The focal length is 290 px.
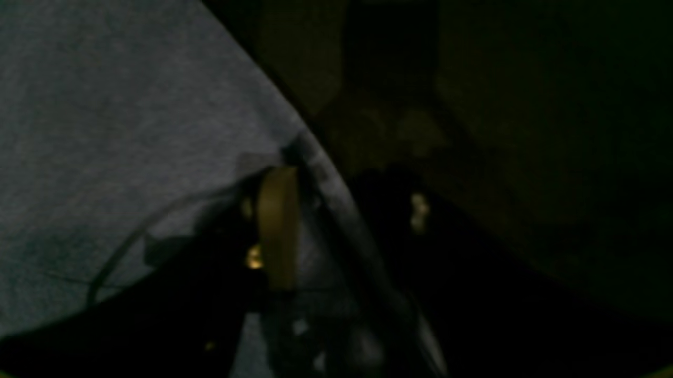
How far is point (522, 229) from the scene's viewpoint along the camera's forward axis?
103mm

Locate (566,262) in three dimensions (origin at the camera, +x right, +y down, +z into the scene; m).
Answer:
(0.084, 0.027, 0.105)

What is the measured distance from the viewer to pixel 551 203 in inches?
4.04

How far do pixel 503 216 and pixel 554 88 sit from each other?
0.154 ft

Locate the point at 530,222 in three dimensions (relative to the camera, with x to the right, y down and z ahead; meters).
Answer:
(0.069, 0.012, 0.103)

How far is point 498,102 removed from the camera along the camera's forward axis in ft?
0.321

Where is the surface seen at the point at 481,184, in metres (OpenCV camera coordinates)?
(0.050, -0.002, 0.101)

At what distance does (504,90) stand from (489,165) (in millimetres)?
26

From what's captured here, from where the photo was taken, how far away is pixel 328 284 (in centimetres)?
9.6

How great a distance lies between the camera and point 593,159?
0.101 meters

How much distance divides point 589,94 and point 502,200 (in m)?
0.047

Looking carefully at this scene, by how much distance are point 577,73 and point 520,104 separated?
2.2 cm

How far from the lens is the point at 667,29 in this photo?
0.317ft

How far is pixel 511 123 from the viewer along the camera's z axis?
9.9cm

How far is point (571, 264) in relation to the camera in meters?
0.105

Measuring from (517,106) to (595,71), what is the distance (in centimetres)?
3.0

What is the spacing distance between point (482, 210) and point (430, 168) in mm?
24

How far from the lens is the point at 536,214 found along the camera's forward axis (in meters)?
0.103
